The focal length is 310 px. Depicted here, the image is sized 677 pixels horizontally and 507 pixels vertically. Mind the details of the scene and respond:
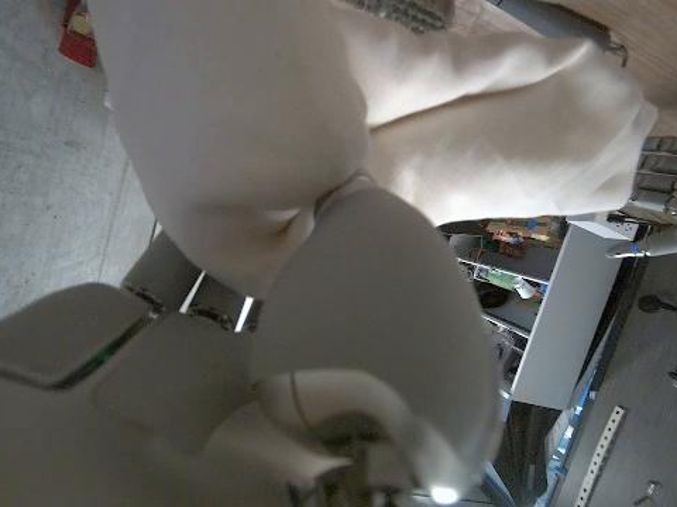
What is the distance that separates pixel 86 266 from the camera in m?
1.260

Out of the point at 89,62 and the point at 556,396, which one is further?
the point at 556,396

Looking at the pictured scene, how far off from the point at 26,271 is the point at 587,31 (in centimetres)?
131.4

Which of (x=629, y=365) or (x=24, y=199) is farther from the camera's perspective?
(x=629, y=365)

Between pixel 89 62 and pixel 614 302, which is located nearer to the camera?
pixel 89 62

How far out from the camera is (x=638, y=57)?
35.2 cm

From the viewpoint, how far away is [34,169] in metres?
0.794

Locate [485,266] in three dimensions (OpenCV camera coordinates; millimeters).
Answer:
(993, 87, 2198)

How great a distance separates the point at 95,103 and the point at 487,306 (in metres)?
2.510

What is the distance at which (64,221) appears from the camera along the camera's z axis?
1.004m

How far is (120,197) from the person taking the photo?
4.661ft

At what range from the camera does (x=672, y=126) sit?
0.443m

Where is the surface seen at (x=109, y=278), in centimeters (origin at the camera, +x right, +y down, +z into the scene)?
(-120.4, 12.0, 155.4)

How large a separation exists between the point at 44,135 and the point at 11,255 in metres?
0.315

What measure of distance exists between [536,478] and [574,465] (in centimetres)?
24.3

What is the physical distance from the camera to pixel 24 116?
0.715 metres

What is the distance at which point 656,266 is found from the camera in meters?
1.706

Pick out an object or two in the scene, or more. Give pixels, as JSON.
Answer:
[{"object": "cloth", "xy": [294, 97]}]
